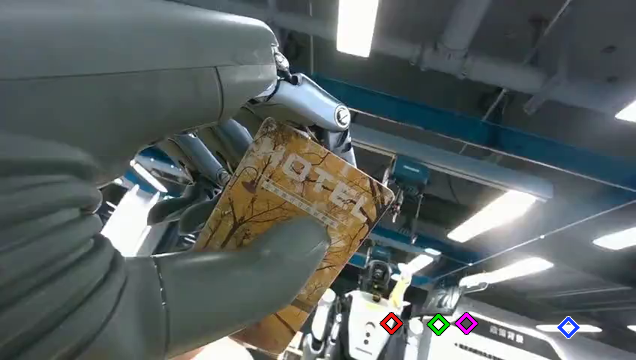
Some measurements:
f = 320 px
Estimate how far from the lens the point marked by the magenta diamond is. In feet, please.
14 feet.
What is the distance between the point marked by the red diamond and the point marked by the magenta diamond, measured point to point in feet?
11 feet.
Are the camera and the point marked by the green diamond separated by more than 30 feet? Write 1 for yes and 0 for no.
0
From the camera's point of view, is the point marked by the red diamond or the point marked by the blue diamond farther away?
The point marked by the blue diamond.
